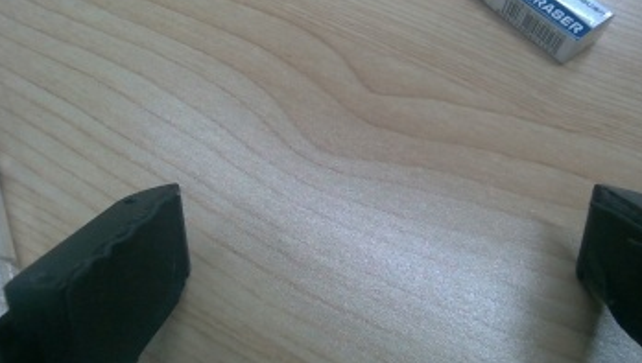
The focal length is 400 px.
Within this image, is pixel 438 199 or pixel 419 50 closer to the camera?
pixel 438 199

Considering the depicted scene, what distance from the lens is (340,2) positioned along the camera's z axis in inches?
5.34

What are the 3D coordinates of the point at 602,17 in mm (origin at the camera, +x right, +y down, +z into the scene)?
(83, -48, 112)

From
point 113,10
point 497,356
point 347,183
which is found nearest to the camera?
point 497,356

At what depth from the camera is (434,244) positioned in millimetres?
97

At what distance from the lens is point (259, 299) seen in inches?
3.71

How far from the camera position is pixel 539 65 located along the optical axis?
120 millimetres

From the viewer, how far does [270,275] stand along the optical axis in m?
0.096

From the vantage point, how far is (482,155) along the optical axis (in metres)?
0.107

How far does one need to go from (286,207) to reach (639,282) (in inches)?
2.97

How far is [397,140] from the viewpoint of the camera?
11.0cm

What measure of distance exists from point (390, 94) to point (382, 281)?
55mm

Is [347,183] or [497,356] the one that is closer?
[497,356]

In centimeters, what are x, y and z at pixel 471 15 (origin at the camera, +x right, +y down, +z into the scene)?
(5.1, -5.6, 13.0)

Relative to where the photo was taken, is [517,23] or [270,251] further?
[517,23]

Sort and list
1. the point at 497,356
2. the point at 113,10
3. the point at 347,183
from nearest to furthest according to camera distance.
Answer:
the point at 497,356, the point at 347,183, the point at 113,10

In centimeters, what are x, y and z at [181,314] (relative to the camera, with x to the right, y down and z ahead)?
(-3.2, 3.0, 9.4)

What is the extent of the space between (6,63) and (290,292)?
4.62 inches

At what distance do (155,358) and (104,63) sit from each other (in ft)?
0.299

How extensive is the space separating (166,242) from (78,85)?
0.077 metres

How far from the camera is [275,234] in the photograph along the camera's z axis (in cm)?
10.1

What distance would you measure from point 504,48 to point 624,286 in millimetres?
81

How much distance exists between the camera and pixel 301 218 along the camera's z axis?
0.335 feet
